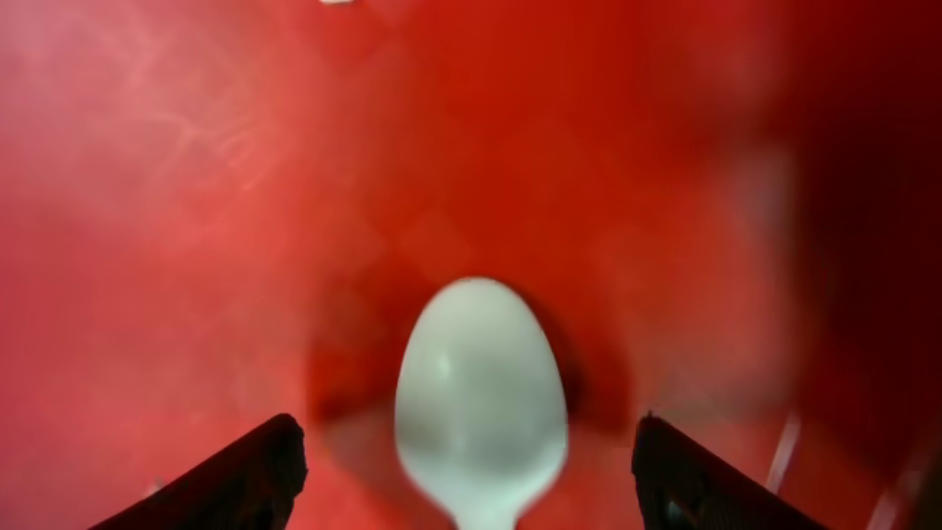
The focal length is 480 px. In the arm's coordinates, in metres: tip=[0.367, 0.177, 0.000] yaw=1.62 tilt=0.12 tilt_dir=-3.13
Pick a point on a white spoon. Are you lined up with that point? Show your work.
White spoon: at (482, 436)
Where the gripper would land: (465, 436)
Gap right in the image ≈ 0.003 m
Gap up in the image ≈ 0.001 m
Image right, in the arm's axes = (cos(yaw), sin(yaw)) = (cos(1.62), sin(1.62)) = (-0.049, 0.999)
Image up, in the arm's axes = (-sin(yaw), cos(yaw)) = (-0.999, -0.049)
Move = gap right · image right + gap up · image up = 0.003 · (-0.049, 0.999) + 0.001 · (-0.999, -0.049) = (-0.001, 0.003) m
New position = tip + move = (0.367, 0.177) + (-0.001, 0.003) = (0.366, 0.180) m
Length of the move = √((-0.001)² + 0.003²) = 0.003 m
Lined up (within 0.02 m)? 0.003 < 0.02, so yes
